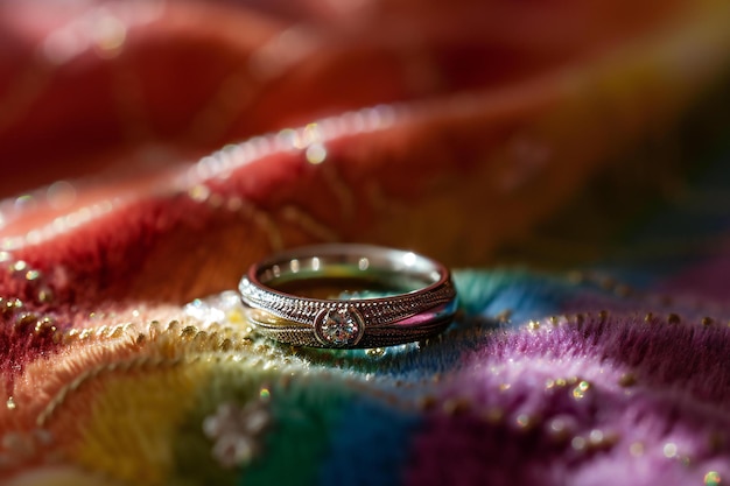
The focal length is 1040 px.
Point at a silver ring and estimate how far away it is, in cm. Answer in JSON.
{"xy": [349, 297], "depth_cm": 11.1}
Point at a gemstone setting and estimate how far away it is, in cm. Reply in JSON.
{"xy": [338, 326], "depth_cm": 10.0}
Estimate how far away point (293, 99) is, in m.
0.15
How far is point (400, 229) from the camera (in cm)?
12.8
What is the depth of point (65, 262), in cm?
10.8
